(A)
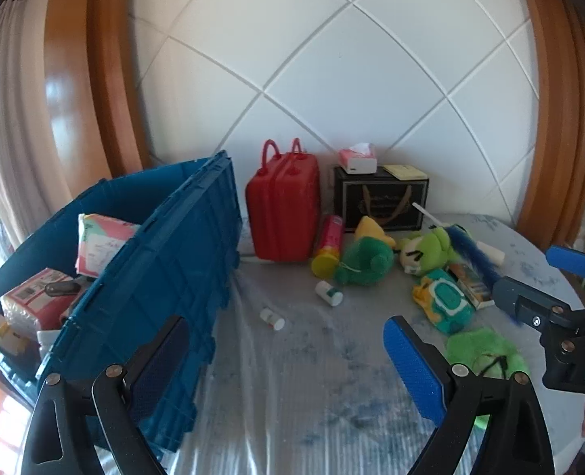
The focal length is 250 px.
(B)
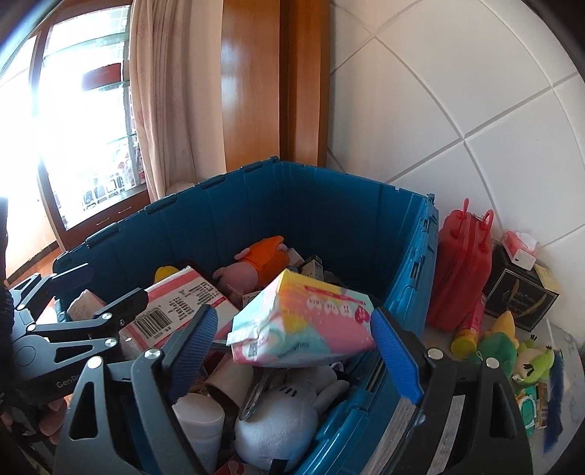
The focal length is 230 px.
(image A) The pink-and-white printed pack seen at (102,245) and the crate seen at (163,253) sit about 0.077 meters from each other.
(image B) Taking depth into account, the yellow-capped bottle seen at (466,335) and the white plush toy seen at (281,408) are 0.474 meters apart.
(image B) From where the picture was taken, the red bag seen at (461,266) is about 0.341 meters away.
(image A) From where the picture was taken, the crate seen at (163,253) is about 0.254 meters away.
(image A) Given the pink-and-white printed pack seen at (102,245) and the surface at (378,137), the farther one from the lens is the surface at (378,137).
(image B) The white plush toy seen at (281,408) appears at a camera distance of 0.125 meters.
